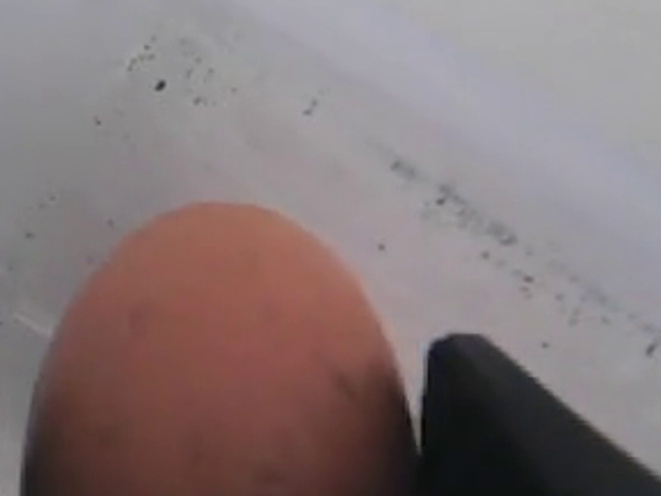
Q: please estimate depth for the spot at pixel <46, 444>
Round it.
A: 5in
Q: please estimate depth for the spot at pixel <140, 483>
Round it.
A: 4in
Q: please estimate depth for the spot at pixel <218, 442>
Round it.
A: 4in
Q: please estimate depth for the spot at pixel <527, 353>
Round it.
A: 6in
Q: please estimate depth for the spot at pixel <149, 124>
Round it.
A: 6in
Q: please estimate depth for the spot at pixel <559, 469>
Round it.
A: 4in
